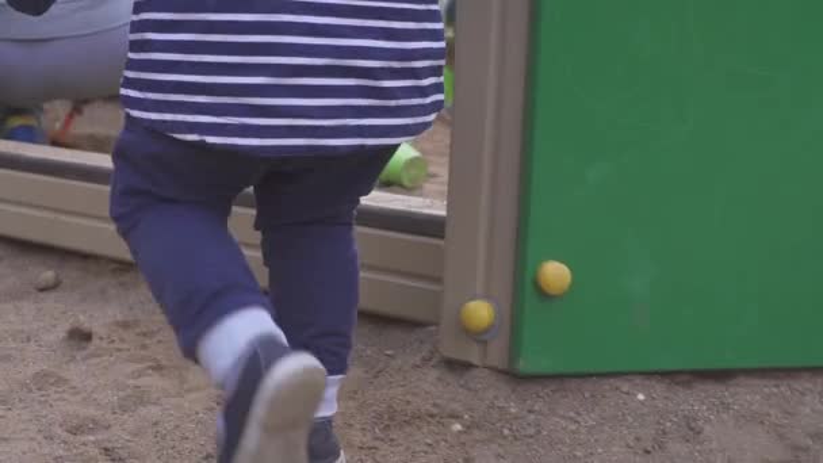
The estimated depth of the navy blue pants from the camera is 1.45 m.
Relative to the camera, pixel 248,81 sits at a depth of 1.46 m.
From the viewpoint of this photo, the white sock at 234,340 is 1.40 m away.
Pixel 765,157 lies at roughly 1.91 m from the camera.
